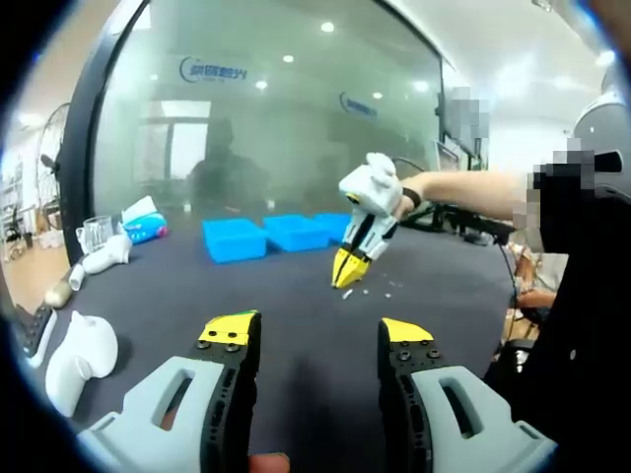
Query: What is the distance between point (341, 118) and point (278, 59), measured point to point (millimeters)? Digits only.
Result: 366
Query: Of the two, point (173, 223) and point (261, 262), which is closest to the camera?
Result: point (261, 262)
Query: Calculate the distance from point (370, 80) to point (338, 328). [millimeters] Digits only.
Result: 1067
Query: Tell me how far it is between point (179, 341) and point (261, 262). [millimeters] Digits only.
Result: 245
Query: Let me know the depth of point (179, 341). [millimeters] Digits only.
Result: 157
Query: Does point (370, 80) lie farther from the camera than point (278, 59)? Write 1 for yes and 0 for no.
Result: 1
Query: How far into the scene is point (338, 328), counting from the camera (millimeters)? Digits only.
Result: 220
